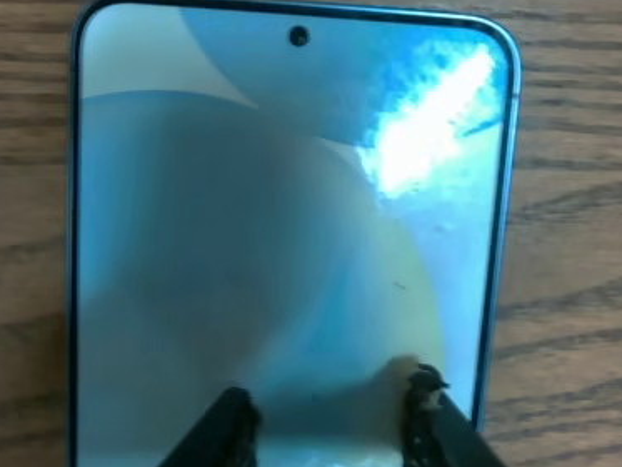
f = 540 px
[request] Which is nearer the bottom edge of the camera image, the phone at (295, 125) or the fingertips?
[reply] The fingertips.
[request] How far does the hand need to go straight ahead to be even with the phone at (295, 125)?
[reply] 2 centimetres.
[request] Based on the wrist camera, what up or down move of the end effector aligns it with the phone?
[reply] 5 centimetres up.
